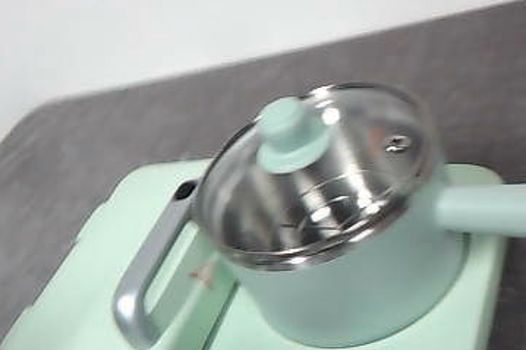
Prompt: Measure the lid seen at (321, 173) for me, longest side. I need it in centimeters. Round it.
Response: About 15 centimeters

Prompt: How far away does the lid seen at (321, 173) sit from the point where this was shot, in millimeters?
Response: About 397 millimeters

